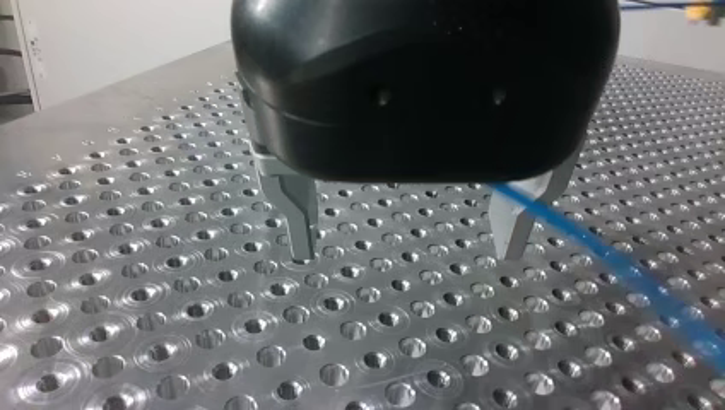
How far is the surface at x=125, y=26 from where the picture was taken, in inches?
Approx. 51.5 in.
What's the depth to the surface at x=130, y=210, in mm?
Approx. 216 mm.
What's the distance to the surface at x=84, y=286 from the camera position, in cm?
Approx. 17.4 cm.
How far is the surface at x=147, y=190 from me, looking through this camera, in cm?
Approx. 23.3 cm.
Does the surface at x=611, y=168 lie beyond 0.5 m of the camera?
No.
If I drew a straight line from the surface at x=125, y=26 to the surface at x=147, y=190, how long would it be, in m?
Approx. 1.282 m.
